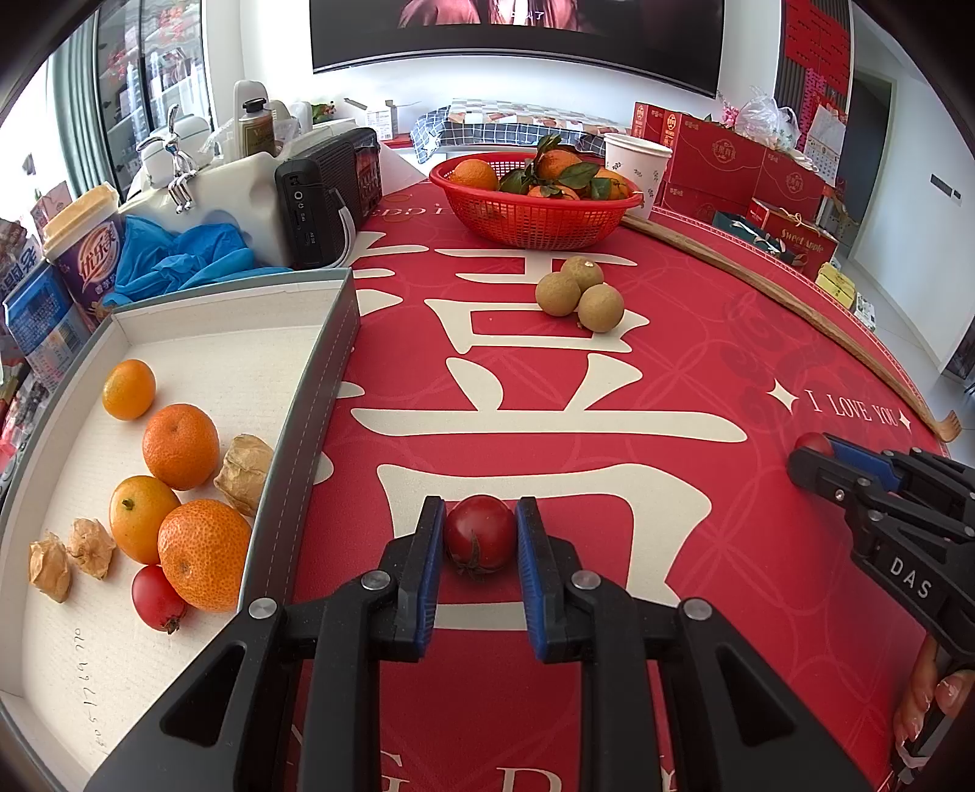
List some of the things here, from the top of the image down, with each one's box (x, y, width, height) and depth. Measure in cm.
red gift box: [633, 103, 133, 104], 88.8 cm
black speaker: [275, 128, 107, 141], 21.6 cm
white paper cup: [603, 133, 70, 86], 26.7 cm
red plastic basket: [430, 152, 214, 98], 22.3 cm
red gift box: [656, 183, 91, 42], 103.1 cm
brown longan: [560, 255, 44, 38], 19.6 cm
brown longan: [535, 272, 46, 45], 18.6 cm
brown longan: [578, 283, 47, 50], 17.8 cm
dried physalis fruit: [214, 434, 60, 83], 10.5 cm

